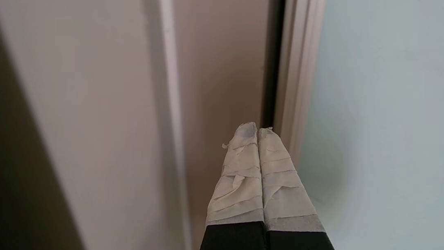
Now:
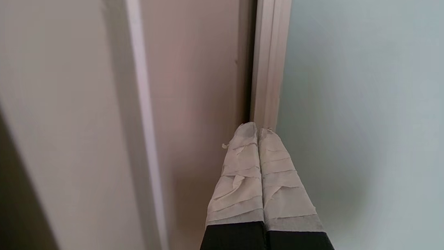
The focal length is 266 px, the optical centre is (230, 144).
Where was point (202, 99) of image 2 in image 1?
[232, 107]
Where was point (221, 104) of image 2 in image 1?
[248, 110]
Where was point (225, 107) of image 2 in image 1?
[252, 113]
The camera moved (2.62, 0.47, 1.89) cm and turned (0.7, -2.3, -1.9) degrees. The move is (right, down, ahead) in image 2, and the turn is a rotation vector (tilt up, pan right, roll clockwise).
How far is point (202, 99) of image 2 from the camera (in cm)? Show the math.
In image 1: (232, 107)
Lens distortion: small
Corrected for the turn = (232, 107) rotated by (-0.7, 2.3, 1.9) degrees = (244, 111)
Parallax in x = 244 - 202 = 42 px
Pixels from centre = 244 - 230 = 14 px
Depth = (focal length · move right - pixels from centre · move ahead) / parallax = (266 · 2.62 - 14 · 1.89) / 42 = (696.92 - 26.46) / 42 = 670.46 / 42 = 16.0 cm
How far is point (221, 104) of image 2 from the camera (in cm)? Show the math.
In image 1: (248, 110)
Lens distortion: small
Corrected for the turn = (248, 110) rotated by (-0.7, 2.3, 1.9) degrees = (260, 114)
Parallax in x = 260 - 221 = 39 px
Pixels from centre = 260 - 230 = 30 px
Depth = (focal length · move right - pixels from centre · move ahead) / parallax = (266 · 2.62 - 30 · 1.89) / 39 = (696.92 - 56.7) / 39 = 640.22 / 39 = 16.4 cm
